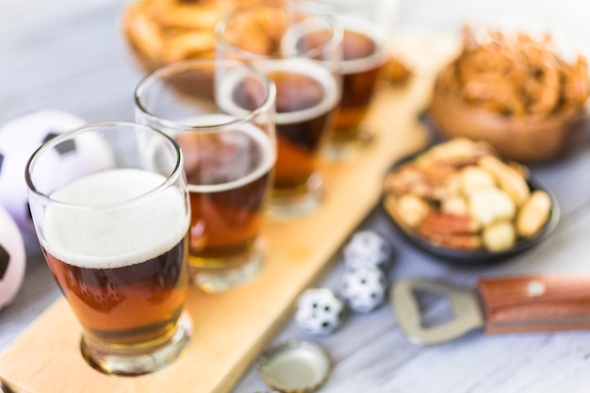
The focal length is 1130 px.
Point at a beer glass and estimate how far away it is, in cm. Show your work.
Pixel: (116, 240)
Edges: (93, 123), (142, 372)
Apparent size = sqrt((142 - 93)^2 + (372 - 123)^2) = 254 px
True size ≈ 11.3 cm
Depth = focal length * true size / apparent size = 1130 * 11.3 / 254 = 50.3 cm
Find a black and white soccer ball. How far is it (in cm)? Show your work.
Pixel: (319, 311)
Edges: (297, 310), (344, 313)
Apparent size = sqrt((344 - 297)^2 + (313 - 310)^2) = 47 px
True size ≈ 2.3 cm
Depth = focal length * true size / apparent size = 1130 * 2.3 / 47 = 55.3 cm
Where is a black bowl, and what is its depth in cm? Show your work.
Pixel: (477, 253)
Edges: (398, 231), (552, 231)
Apparent size = 552 - 398 = 154 px
True size ≈ 7.8 cm
Depth = focal length * true size / apparent size = 1130 * 7.8 / 154 = 57.2 cm
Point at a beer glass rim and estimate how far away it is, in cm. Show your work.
Pixel: (94, 128)
Edges: (24, 170), (183, 160)
Apparent size = sqrt((183 - 24)^2 + (170 - 160)^2) = 159 px
True size ≈ 6.9 cm
Depth = focal length * true size / apparent size = 1130 * 6.9 / 159 = 49.0 cm
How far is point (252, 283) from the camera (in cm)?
57.4
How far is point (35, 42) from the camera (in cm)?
76.7
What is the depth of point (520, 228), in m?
0.576
